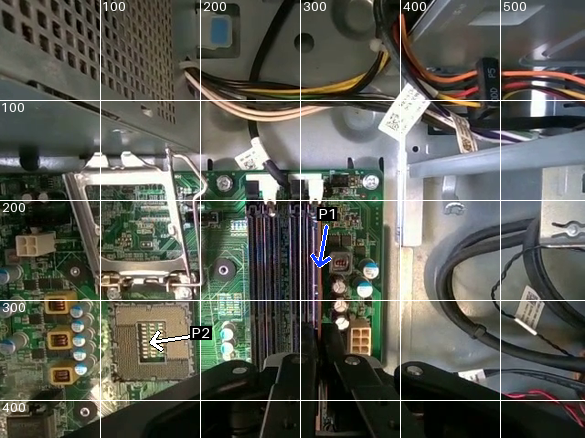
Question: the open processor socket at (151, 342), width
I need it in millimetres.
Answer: about 40 mm

